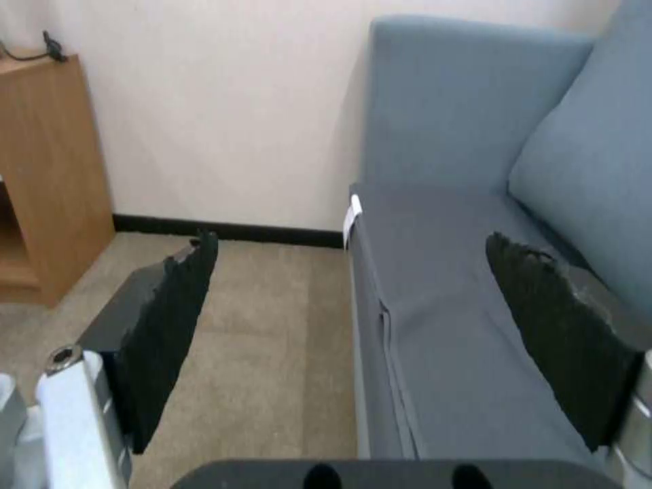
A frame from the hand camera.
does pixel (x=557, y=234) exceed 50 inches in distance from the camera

No

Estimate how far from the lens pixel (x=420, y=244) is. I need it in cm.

63.0 centimeters

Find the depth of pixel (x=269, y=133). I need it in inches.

41.4 inches

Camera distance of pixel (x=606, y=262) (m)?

0.560 meters

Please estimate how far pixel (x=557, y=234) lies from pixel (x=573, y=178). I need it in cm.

9.5 centimeters

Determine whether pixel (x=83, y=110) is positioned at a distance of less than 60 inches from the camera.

Yes

